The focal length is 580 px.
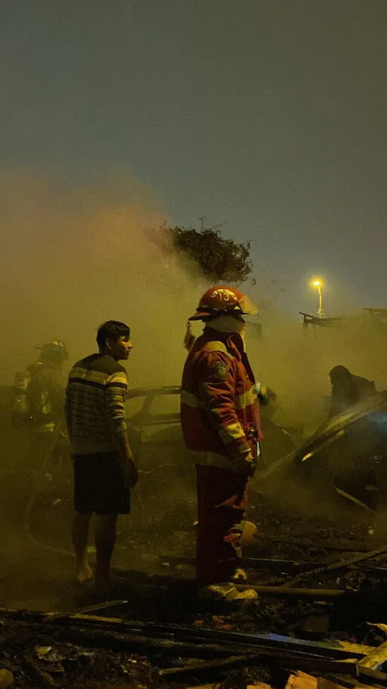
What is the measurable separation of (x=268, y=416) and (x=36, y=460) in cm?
321

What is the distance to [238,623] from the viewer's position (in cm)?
333

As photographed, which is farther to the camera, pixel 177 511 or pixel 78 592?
pixel 177 511

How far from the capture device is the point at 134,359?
14.2m

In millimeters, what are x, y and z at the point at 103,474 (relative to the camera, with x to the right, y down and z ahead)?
(-615, 882, 3924)

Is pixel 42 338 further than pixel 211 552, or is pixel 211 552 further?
pixel 42 338

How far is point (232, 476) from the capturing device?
3573 millimetres

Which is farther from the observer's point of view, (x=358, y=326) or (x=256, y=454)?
(x=358, y=326)

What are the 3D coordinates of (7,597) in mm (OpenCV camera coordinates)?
(-1297, 1761, 3984)

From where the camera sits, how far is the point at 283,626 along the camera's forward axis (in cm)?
332

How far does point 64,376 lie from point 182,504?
3.25 metres

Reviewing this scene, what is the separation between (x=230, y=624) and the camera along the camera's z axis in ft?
10.9

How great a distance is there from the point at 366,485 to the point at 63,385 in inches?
169

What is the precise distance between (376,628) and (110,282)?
46.5 feet

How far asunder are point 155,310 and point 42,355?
7548 millimetres

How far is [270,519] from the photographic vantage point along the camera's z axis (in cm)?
603

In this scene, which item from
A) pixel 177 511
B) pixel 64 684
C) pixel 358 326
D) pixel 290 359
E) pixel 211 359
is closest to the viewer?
pixel 64 684

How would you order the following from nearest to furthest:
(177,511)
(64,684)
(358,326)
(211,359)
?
1. (64,684)
2. (211,359)
3. (177,511)
4. (358,326)

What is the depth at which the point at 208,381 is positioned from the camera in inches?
138

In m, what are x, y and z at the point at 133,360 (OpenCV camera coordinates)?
(-1.46, 0.40, 14.13)

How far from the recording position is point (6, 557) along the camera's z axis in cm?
493

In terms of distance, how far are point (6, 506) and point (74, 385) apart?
3.27 meters

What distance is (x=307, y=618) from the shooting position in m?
3.44
